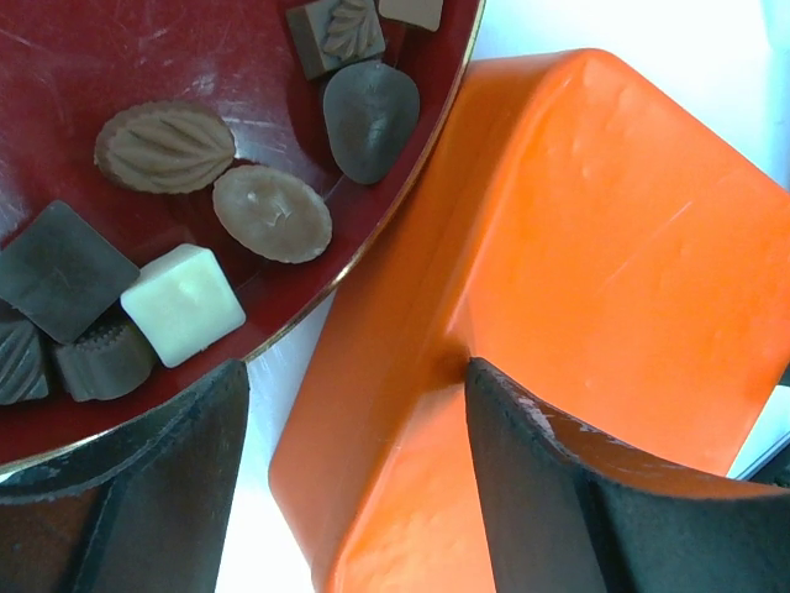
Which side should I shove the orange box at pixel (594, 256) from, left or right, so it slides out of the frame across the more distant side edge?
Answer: Right
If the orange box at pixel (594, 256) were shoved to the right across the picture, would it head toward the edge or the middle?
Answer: The edge
